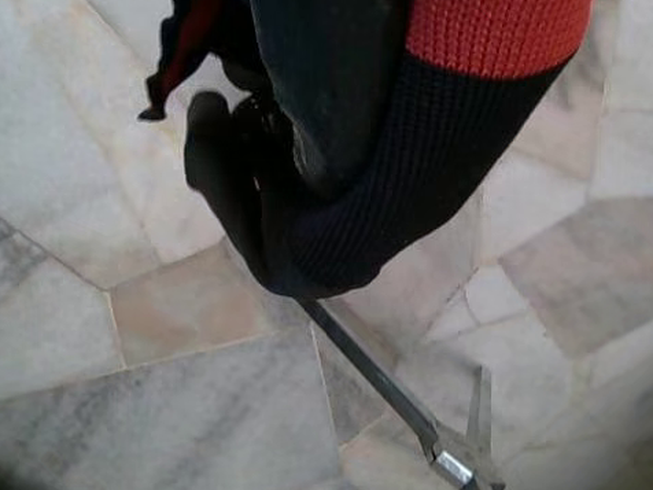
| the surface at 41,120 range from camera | 618 mm |
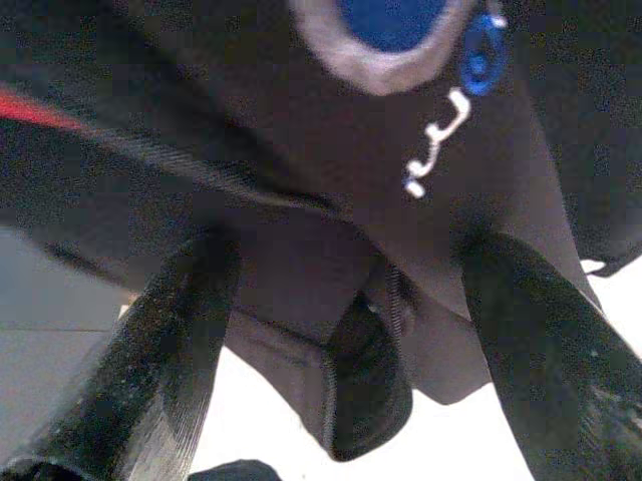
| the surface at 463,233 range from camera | 96 mm |
